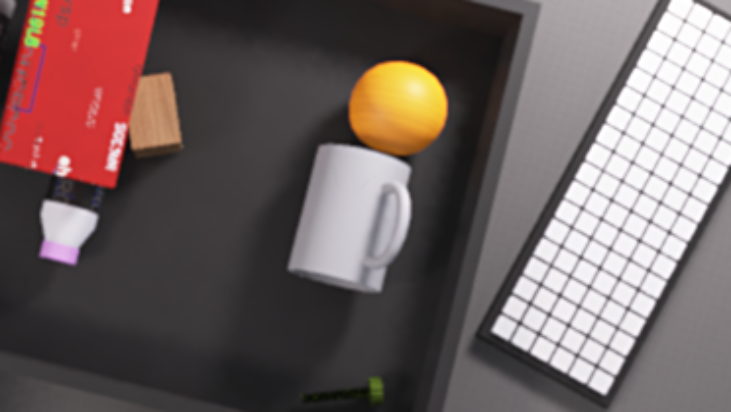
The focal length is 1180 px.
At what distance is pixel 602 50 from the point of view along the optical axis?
1.08 meters

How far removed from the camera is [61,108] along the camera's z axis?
2.953 ft

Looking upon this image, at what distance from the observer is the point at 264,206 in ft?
3.36

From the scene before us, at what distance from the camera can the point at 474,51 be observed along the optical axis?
1064 millimetres

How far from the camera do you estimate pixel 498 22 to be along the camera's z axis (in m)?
1.03

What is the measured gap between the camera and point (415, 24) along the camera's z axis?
3.481ft

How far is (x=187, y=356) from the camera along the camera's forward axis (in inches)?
39.42
